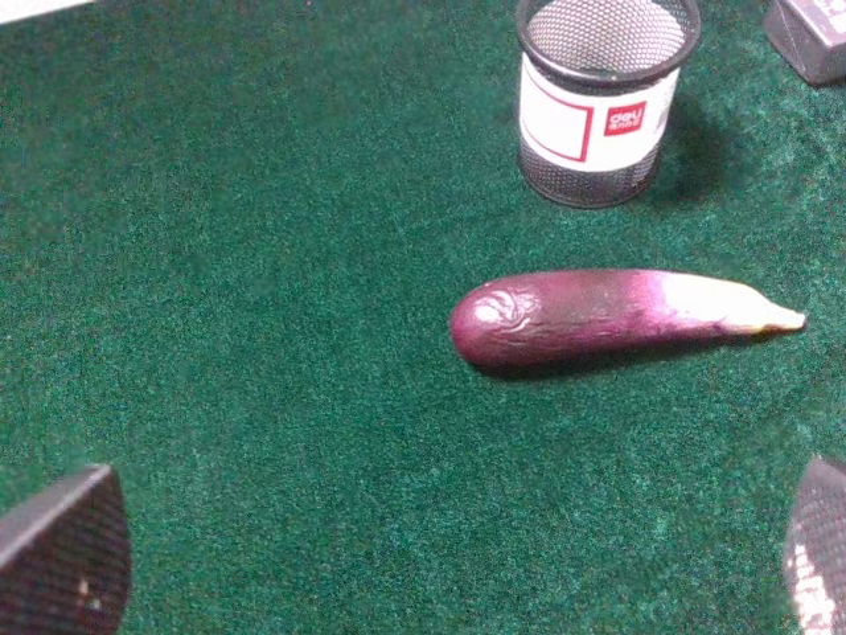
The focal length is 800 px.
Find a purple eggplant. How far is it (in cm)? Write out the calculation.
Location: (608, 315)
Edge pixels: (451, 331), (755, 290)
Span in the image = sqrt((755 - 451)^2 + (331 - 290)^2) = 307 px
Real span: about 15.3 cm
Depth = focal length * real span / span in the image = 800 * 15.3 / 307 = 39.9 cm
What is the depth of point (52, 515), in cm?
9.1
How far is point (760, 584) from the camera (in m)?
0.345
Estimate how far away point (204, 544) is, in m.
0.368
